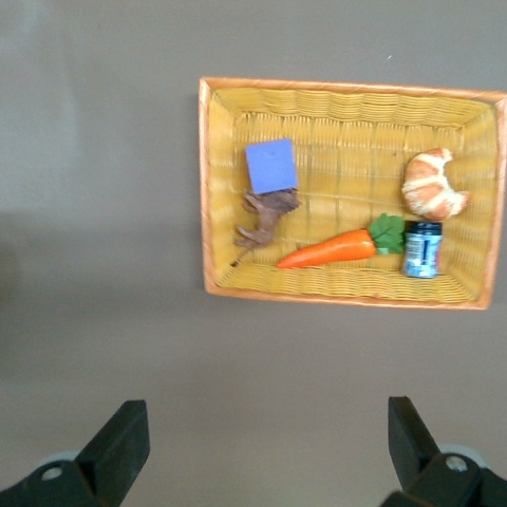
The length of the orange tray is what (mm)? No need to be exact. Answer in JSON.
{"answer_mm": 396}

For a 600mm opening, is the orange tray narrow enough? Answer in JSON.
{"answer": true}

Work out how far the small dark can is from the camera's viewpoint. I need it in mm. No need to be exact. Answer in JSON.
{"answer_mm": 562}

